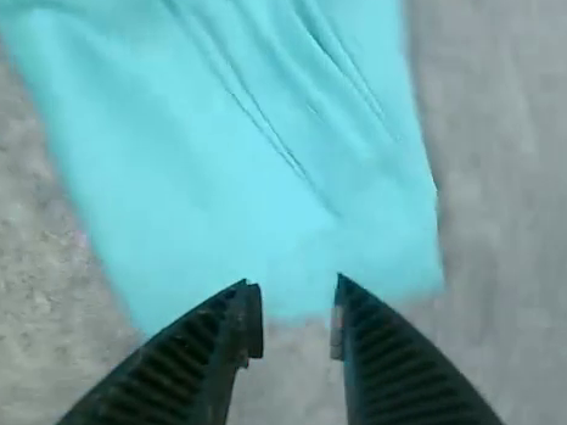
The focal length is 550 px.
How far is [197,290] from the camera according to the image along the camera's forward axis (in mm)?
220

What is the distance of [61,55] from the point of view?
181 mm

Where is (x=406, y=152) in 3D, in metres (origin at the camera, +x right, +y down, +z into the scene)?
(0.044, -0.021, 0.198)

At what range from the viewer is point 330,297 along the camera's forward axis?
224 millimetres

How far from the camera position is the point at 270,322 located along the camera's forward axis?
0.23 m

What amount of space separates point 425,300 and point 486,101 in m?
0.08

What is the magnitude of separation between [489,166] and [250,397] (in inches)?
5.58

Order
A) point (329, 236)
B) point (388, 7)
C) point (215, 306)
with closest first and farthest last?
point (215, 306), point (388, 7), point (329, 236)

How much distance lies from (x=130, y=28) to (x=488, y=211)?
0.14 meters

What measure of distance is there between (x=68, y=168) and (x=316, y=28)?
0.324 feet

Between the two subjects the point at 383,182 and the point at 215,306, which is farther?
the point at 383,182

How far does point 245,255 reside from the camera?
0.21 m

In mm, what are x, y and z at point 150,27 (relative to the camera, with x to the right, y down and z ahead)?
(-42, -59, 179)

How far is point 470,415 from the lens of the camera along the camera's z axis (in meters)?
0.09

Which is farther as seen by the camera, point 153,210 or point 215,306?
point 153,210

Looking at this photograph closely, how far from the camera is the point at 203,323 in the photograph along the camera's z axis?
0.12 metres

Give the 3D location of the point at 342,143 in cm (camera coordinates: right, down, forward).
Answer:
(2.1, -2.4, 19.5)

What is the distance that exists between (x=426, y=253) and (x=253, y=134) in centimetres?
8.3

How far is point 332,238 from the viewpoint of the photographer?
212mm

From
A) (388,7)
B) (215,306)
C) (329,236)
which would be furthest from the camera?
(329,236)

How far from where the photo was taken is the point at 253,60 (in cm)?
18.3

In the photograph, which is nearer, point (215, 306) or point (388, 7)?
point (215, 306)

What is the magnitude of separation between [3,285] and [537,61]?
21.3cm
